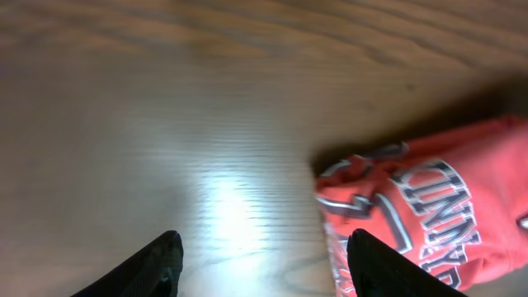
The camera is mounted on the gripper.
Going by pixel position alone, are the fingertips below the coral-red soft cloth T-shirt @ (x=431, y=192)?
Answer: Yes
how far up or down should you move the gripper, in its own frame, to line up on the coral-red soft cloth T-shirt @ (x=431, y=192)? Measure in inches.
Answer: 1.5 in down
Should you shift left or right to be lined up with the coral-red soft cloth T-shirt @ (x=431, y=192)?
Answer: Right
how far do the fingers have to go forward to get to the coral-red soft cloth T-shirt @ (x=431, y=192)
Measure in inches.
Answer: 3.3 in
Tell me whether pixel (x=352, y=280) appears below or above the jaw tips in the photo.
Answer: Below
